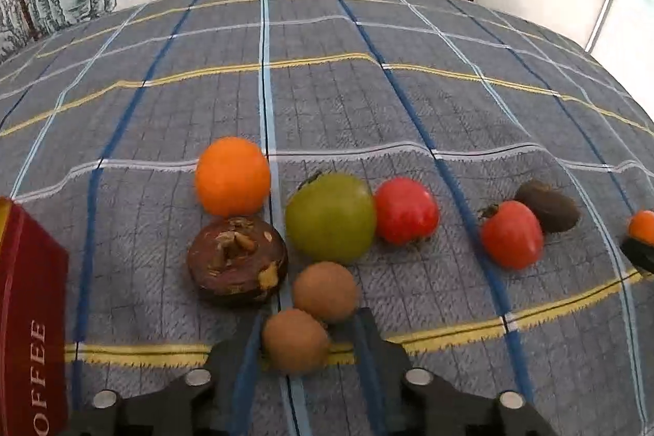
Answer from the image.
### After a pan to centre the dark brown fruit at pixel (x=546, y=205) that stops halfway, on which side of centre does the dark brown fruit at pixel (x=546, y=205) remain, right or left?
right

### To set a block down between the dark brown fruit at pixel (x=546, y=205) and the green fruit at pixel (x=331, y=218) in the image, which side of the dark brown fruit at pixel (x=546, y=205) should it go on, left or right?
left

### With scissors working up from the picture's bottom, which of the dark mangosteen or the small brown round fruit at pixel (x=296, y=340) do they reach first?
the small brown round fruit

